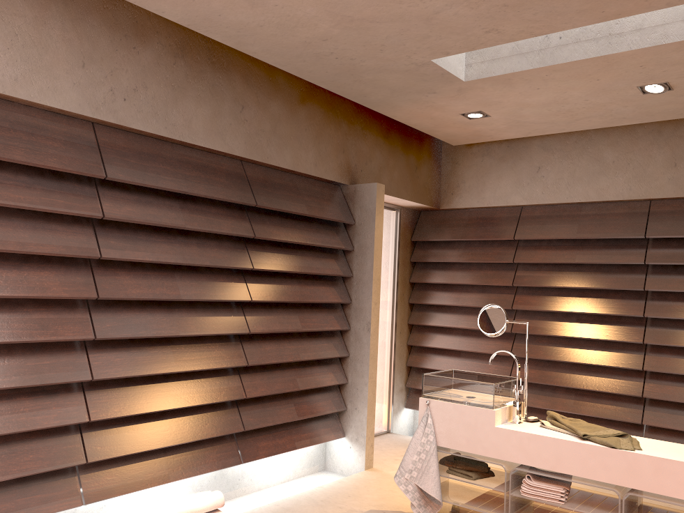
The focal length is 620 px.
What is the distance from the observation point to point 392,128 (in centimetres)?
497

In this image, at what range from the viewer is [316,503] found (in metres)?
3.57

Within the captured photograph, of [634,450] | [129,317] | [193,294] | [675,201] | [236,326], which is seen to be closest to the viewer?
[634,450]

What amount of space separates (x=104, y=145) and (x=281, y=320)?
4.97 ft

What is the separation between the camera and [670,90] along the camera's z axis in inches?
145

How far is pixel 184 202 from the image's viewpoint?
3.36 metres

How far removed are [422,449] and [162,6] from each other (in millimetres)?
2492

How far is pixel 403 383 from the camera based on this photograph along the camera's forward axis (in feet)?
18.3

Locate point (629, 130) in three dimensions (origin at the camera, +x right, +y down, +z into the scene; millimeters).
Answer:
(2153, -944, 4642)

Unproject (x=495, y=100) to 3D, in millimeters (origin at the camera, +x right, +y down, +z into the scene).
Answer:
(992, -1008, 3999)

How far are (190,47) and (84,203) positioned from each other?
111cm

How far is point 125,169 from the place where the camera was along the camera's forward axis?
3.02 m

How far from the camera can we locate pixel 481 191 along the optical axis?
211 inches

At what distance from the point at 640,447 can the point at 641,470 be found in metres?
0.12

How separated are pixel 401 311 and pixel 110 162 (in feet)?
10.5

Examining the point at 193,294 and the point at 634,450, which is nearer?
the point at 634,450

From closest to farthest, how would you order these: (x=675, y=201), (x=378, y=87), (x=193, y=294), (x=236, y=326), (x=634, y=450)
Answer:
(x=634, y=450)
(x=193, y=294)
(x=236, y=326)
(x=378, y=87)
(x=675, y=201)

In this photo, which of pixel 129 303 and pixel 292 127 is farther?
pixel 292 127

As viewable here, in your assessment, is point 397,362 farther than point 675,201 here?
Yes

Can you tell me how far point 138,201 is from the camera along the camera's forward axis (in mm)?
3112

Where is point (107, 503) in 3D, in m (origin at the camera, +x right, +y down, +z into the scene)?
(-1.18, 1.25, 3.12)

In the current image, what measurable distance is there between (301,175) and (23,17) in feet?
6.48

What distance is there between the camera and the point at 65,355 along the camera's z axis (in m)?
2.82
